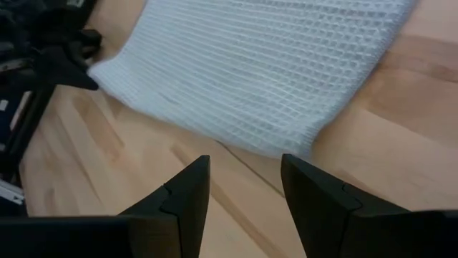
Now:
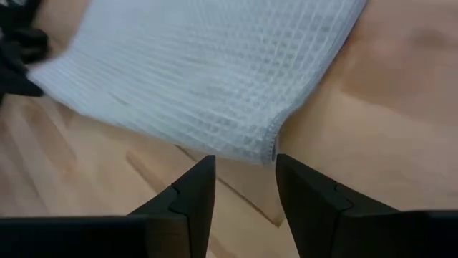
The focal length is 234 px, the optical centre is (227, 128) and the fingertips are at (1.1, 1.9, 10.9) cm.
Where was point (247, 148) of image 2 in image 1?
[287, 149]
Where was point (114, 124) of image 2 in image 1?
[163, 119]
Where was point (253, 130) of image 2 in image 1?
[293, 135]
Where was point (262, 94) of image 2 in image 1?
[300, 106]
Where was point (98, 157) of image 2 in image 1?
[145, 147]
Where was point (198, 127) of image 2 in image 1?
[243, 129]
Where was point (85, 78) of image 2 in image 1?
[137, 77]
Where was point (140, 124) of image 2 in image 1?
[189, 121]
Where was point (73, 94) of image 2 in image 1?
[126, 90]
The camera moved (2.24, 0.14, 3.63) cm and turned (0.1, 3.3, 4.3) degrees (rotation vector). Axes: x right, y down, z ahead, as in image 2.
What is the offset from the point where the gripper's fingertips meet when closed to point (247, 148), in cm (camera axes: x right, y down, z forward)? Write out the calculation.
Same point in image 1: (287, 149)
Lens distortion: small
With the camera's turn undone = (287, 149) rotated by (-0.1, -3.3, -4.3) degrees = (274, 145)
Disparity in x = 274 − 247 = 27 px
Pixels from centre = 274 − 227 = 47 px
Depth = (focal length × move right − pixels from centre × move ahead) / disparity = (234 × 2.24 − 47 × 3.63) / 27 = (524.16 − 170.61) / 27 = 353.55 / 27 = 13.1 cm
Right of the camera = (x − centre x) × depth / focal length = (247 − 227) × 13.1 / 234 = 1.1 cm
Down from the camera = (y − centre y) × depth / focal length = (148 − 128) × 13.1 / 234 = 1.1 cm
From the fingertips = (right, down, depth) − fingertips = (1.1, 1.1, 13.1) − (1.1, 1.9, 10.9) = (0.0, -0.8, 2.2) cm
Between the fingers? no
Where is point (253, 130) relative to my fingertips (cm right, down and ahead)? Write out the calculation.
Same point in image 1: (293, 135)
Lens distortion: small
With the camera's turn undone = (293, 135) rotated by (-0.1, -3.3, -4.3) degrees = (279, 131)
Disparity in x = 279 − 253 = 26 px
Pixels from centre = 279 − 227 = 52 px
Depth = (focal length × move right − pixels from centre × move ahead) / disparity = (234 × 2.24 − 52 × 3.63) / 26 = (524.16 − 188.76) / 26 = 335.4 / 26 = 12.9 cm
Right of the camera = (x − centre x) × depth / focal length = (253 − 227) × 12.9 / 234 = 1.4 cm
Down from the camera = (y − centre y) × depth / focal length = (130 − 128) × 12.9 / 234 = 0.1 cm
From the fingertips = (right, down, depth) − fingertips = (1.4, 0.1, 12.9) − (1.1, 1.9, 10.9) = (0.3, -1.8, 2.0) cm
Between the fingers? no
